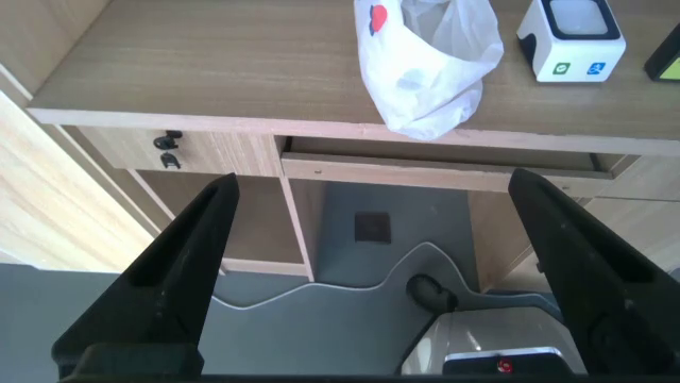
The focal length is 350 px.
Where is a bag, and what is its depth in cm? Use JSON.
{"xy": [425, 53], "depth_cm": 34.3}
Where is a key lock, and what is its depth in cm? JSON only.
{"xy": [167, 144], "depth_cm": 49.6}
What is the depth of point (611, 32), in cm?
45.4
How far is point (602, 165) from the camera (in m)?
0.538
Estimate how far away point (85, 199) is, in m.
0.669
